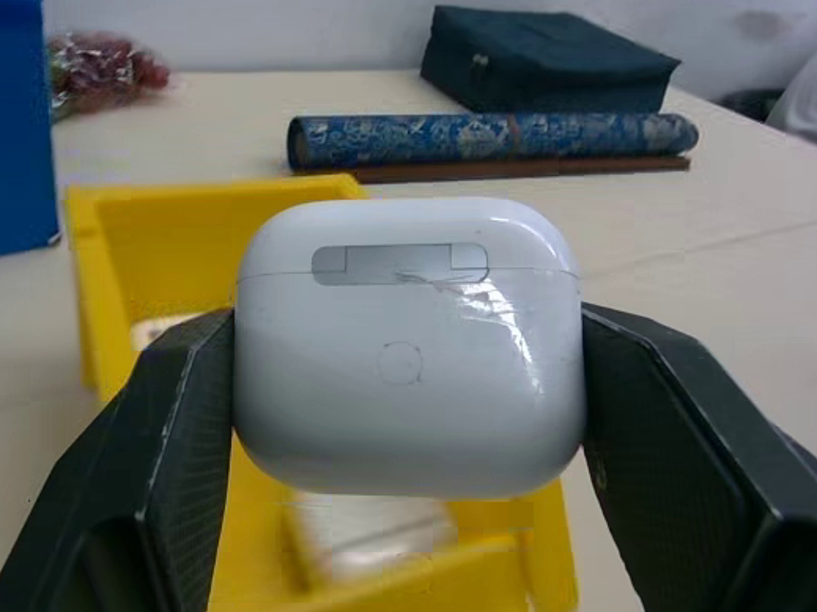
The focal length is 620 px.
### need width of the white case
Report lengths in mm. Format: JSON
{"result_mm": 50}

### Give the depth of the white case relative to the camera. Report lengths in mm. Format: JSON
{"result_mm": 88}

